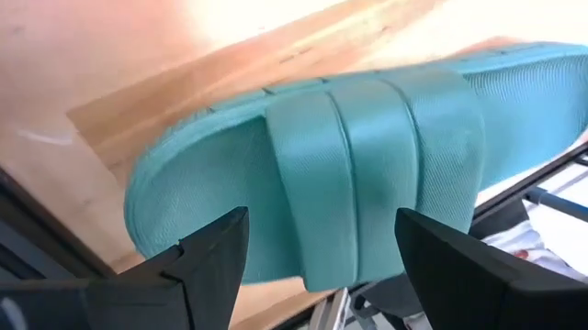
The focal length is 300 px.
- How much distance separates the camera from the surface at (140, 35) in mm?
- 94 mm
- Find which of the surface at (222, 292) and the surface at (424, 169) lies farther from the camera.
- the surface at (424, 169)
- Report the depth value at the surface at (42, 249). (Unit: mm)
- 109 mm
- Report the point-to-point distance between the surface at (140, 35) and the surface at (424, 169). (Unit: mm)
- 106 mm
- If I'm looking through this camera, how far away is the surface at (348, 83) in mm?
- 111 mm
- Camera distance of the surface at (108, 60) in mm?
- 94 mm
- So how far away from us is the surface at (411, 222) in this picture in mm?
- 93 mm
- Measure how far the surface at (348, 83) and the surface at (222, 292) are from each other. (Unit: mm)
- 82 mm
